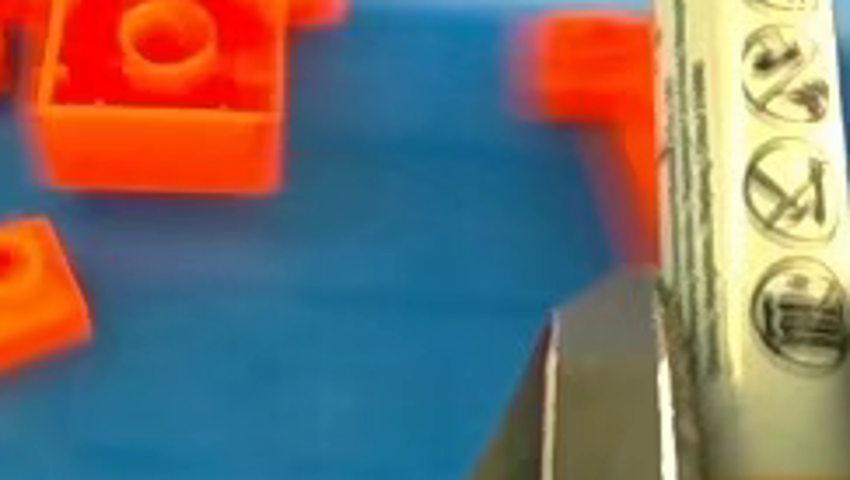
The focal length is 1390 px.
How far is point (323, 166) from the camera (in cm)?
20.5
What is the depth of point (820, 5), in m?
0.106
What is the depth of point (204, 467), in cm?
17.6
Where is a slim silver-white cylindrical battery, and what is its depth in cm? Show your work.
Location: (760, 257)
Endpoints: (663, 185), (845, 179)
Size in the image = √((845 − 663)² + (185 − 179)²) = 182 px
Real size ≈ 1.3 cm
Distance = focal length × real size / size in the image = 1390 × 1.3 / 182 = 9.9 cm
